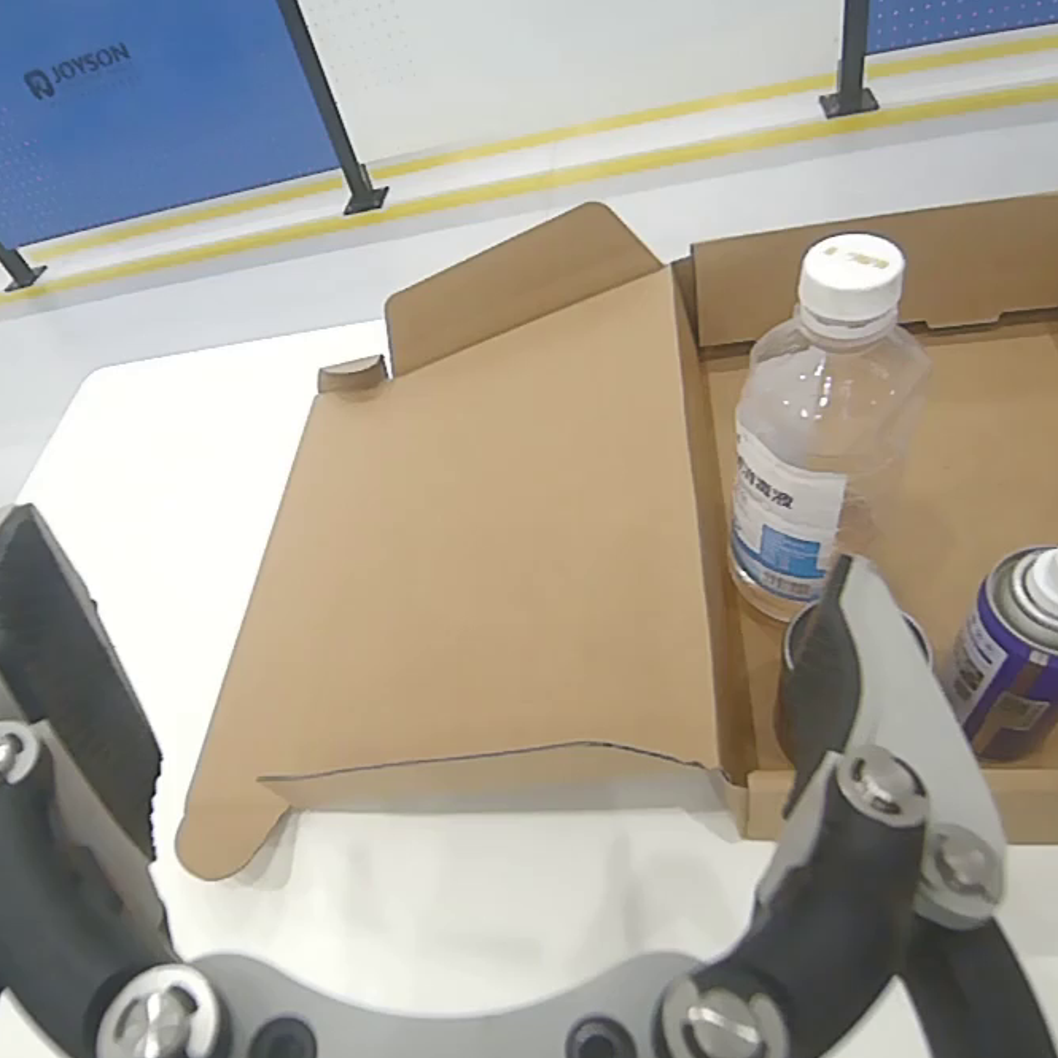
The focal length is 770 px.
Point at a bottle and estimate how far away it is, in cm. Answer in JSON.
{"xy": [834, 387], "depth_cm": 25.3}
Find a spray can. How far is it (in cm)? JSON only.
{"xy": [1054, 614], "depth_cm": 23.2}
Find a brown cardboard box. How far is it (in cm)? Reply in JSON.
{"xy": [495, 591], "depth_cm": 37.2}
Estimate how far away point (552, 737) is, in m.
0.31
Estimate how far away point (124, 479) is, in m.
0.58
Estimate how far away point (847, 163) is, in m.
1.91
